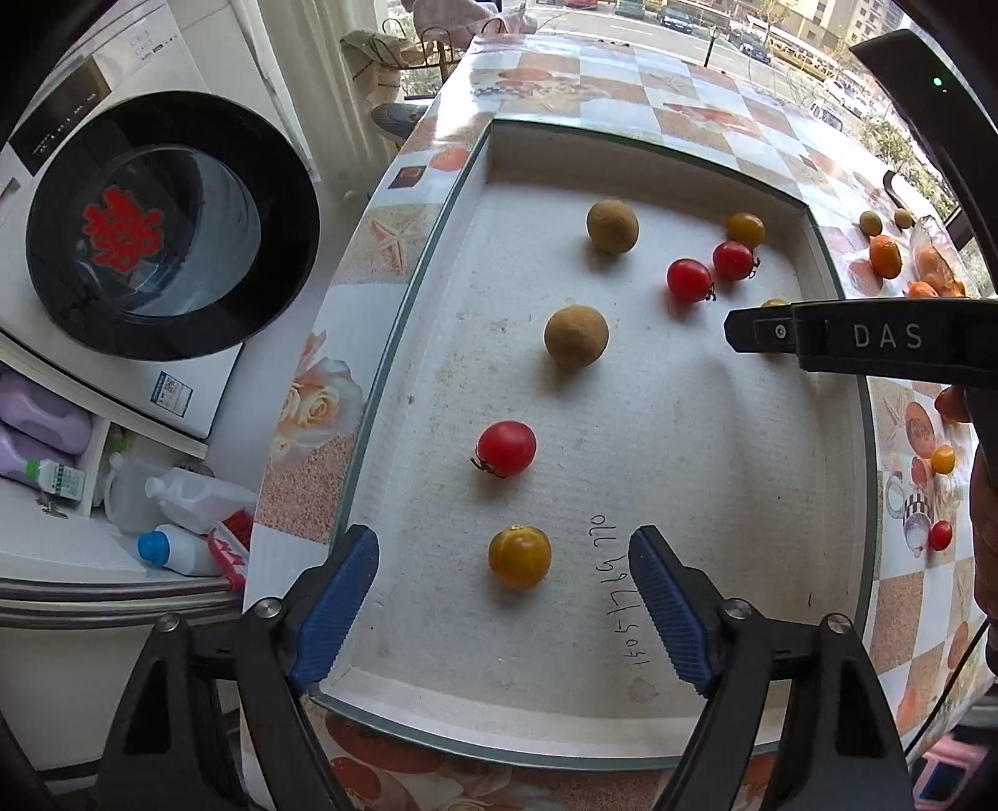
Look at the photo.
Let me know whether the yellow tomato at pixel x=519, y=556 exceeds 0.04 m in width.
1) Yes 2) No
2
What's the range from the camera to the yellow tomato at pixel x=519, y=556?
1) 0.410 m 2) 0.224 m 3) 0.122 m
3
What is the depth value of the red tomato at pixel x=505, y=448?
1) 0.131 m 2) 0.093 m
1
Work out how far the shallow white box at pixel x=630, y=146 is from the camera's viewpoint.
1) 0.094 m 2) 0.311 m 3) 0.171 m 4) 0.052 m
3
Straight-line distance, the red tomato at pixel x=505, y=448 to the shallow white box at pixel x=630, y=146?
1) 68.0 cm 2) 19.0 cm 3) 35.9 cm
2
